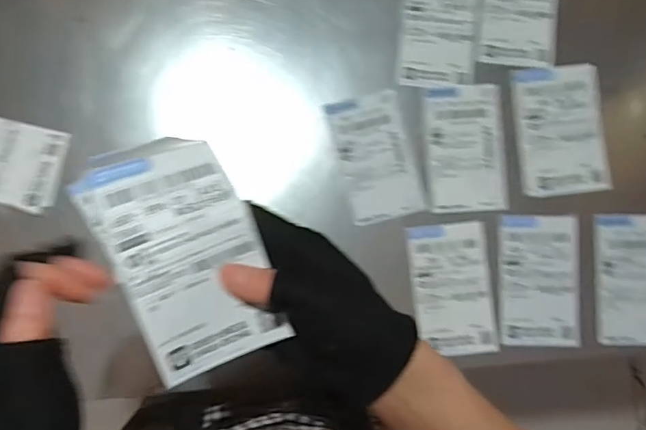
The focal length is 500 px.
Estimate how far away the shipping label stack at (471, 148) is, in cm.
51.9
